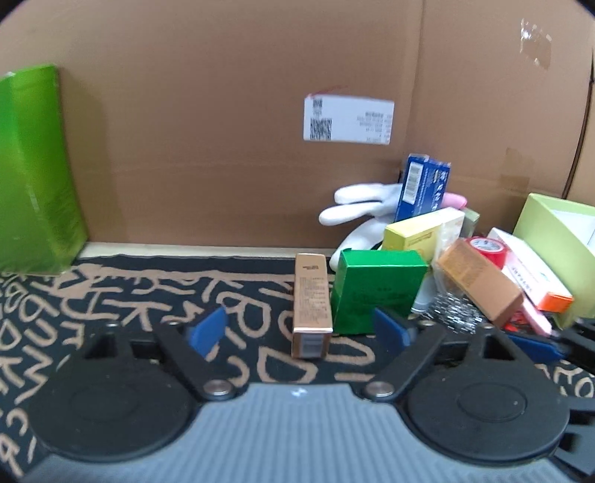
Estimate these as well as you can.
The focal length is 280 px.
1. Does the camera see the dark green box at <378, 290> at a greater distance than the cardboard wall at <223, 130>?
No.
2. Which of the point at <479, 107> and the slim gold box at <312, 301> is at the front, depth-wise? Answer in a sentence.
Between the point at <479, 107> and the slim gold box at <312, 301>, the lens is nearest to the slim gold box at <312, 301>.
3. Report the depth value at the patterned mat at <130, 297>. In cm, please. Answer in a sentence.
The patterned mat at <130, 297> sits 20.3 centimetres from the camera.
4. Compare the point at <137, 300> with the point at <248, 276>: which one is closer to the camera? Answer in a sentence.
Between the point at <137, 300> and the point at <248, 276>, the one more in the foreground is the point at <137, 300>.
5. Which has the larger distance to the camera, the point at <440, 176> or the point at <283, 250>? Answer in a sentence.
Ranking the point at <440, 176> and the point at <283, 250> by depth, the farther comes out as the point at <283, 250>.
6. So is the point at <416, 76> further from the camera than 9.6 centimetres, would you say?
Yes.
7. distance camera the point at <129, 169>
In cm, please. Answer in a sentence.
The point at <129, 169> lies at roughly 22.9 centimetres from the camera.
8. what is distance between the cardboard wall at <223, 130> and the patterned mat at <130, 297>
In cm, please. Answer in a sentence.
The direct distance between the cardboard wall at <223, 130> and the patterned mat at <130, 297> works out to 16.6 centimetres.
